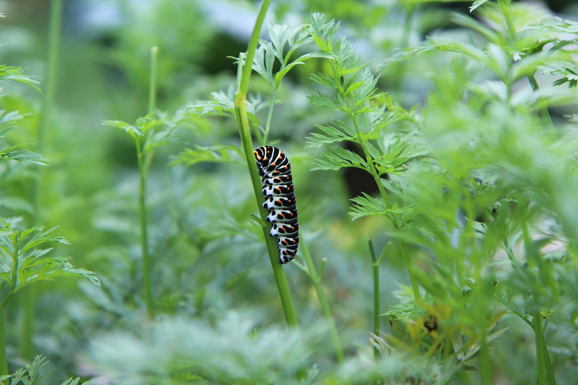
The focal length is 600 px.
Of the surface at x=228, y=279 and the thin stem at x=379, y=186, which lies nearer to the camera?
the thin stem at x=379, y=186
I want to know how far the thin stem at x=379, y=186 is from the vertical stem at x=142, y=185.
approximately 9.1 cm
What's the camera depth reading for the vertical stem at x=142, y=185?
approximately 22.7 cm
How far does the green leaf at x=210, y=155 lie from the point of view of this shot?
approximately 22.3 cm
Depth to the surface at x=198, y=313, please.
approximately 24.9 cm
depth of the surface at x=369, y=142
approximately 19.6 cm
Along the viewing direction, how far away is the surface at x=360, y=111?
approximately 19.0 cm
